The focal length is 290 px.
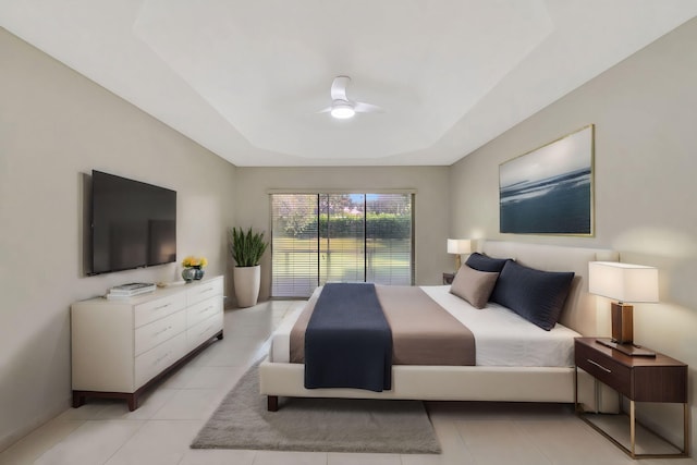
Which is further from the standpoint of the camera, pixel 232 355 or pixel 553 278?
pixel 232 355

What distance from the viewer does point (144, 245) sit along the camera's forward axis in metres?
2.76

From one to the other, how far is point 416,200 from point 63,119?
4.55 meters

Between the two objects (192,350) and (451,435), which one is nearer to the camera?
(451,435)

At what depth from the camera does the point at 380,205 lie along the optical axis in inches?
210

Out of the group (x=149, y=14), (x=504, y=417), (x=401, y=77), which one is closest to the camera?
(x=149, y=14)

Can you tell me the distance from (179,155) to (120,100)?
93cm

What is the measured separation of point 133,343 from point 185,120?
2236 mm

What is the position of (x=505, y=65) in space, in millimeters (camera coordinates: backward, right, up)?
(-2178, 1173, 1243)

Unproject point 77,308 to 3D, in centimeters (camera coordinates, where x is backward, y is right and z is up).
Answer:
(-211, -196, -55)

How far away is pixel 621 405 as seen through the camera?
2.06 meters

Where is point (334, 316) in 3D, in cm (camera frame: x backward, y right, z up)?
(-233, -11, -67)

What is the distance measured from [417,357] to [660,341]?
4.82ft

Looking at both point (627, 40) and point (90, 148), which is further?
point (90, 148)

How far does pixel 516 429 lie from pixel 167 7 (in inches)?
136

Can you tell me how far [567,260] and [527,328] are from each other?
68cm

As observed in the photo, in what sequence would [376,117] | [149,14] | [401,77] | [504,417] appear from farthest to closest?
1. [376,117]
2. [401,77]
3. [504,417]
4. [149,14]

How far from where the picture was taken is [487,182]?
3914 millimetres

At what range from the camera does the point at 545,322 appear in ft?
7.17

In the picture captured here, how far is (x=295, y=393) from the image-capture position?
2.03 m

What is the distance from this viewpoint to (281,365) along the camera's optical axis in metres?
2.05

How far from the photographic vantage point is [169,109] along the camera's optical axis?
2.82m

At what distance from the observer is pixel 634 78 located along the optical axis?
192cm
